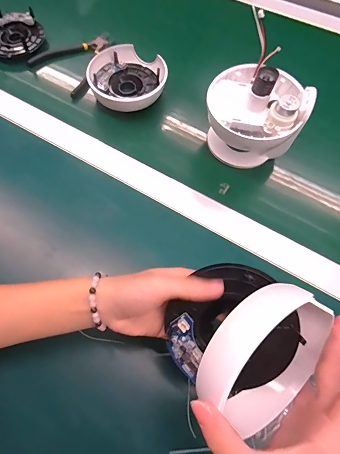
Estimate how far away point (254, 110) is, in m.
0.35
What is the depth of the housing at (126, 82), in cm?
47.3
